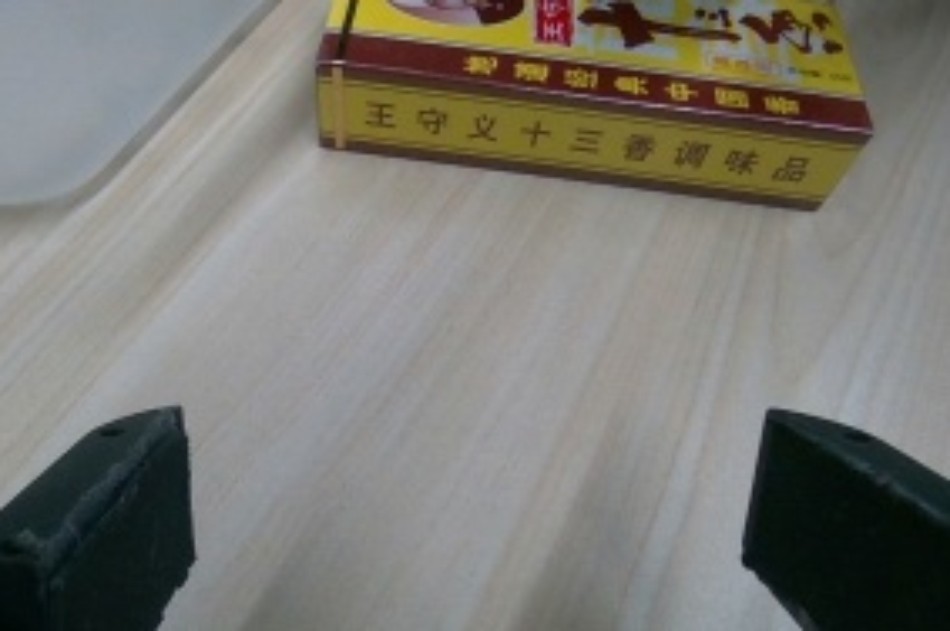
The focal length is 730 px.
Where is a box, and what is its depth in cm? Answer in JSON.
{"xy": [679, 95], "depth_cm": 15.6}
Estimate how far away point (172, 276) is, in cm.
15.3
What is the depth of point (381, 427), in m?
0.139
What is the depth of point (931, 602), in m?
0.066
